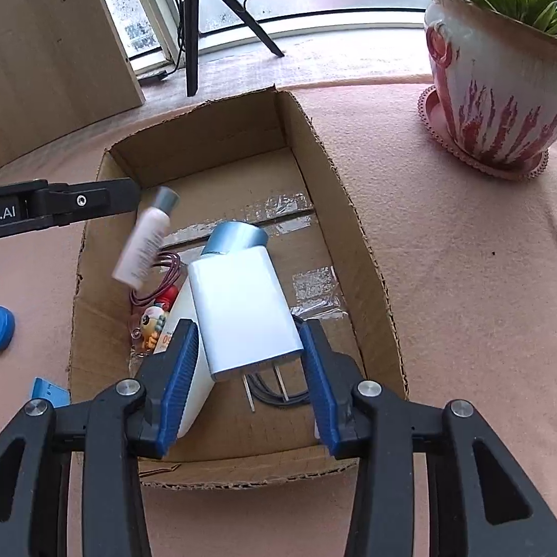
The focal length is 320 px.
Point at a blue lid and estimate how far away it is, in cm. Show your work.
Pixel: (230, 236)
Edge pixels: (208, 241), (263, 230)
Size in pixels = sqrt((263 - 208)^2 + (241 - 230)^2) = 56 px
Real size: about 3.8 cm
Distance = focal length * real size / size in pixels = 320 * 3.8 / 56 = 21.7 cm
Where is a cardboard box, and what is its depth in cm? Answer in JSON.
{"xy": [247, 157], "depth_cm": 28.2}
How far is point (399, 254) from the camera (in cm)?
20.4
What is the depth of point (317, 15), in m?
0.419
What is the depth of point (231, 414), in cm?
17.3
